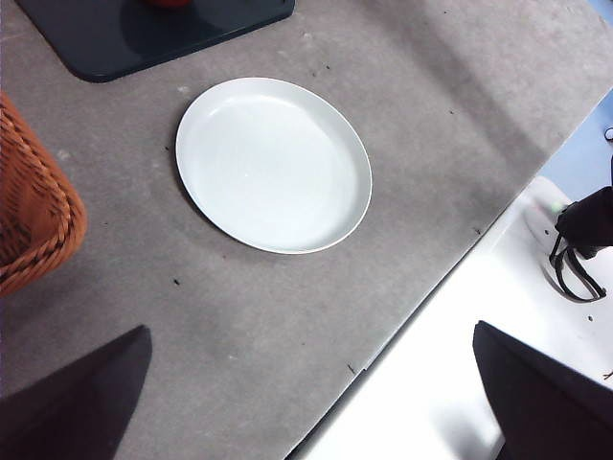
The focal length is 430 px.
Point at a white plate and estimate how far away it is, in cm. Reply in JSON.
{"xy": [273, 163], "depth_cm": 41.6}
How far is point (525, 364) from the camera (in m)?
0.095
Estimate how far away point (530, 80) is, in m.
0.644
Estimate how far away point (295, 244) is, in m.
0.389
